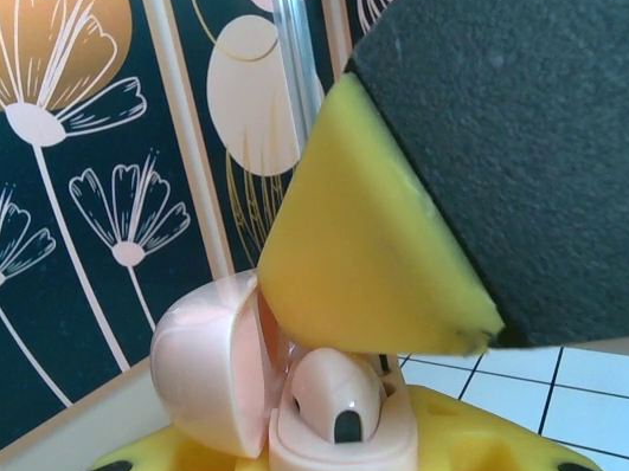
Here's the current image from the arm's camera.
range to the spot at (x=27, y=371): 489 mm.
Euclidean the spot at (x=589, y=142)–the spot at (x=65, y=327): 569 mm.
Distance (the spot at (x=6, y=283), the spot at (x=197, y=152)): 286 mm.
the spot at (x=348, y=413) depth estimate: 60 mm.
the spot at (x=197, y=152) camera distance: 660 mm.
